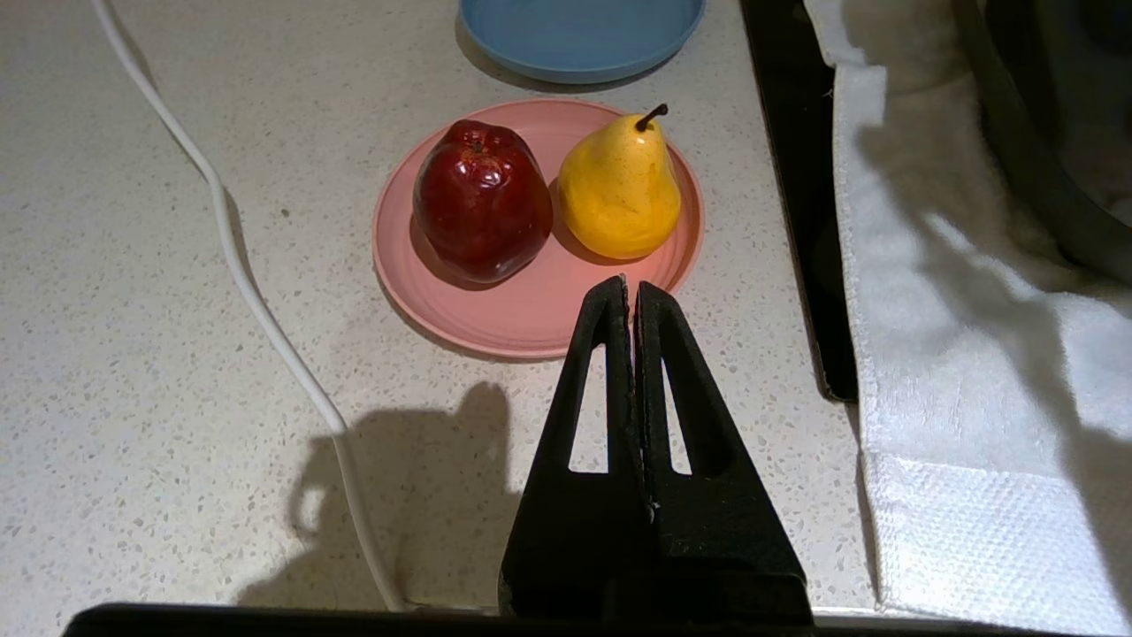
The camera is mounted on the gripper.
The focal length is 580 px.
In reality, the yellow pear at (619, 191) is 0.065 metres wide.
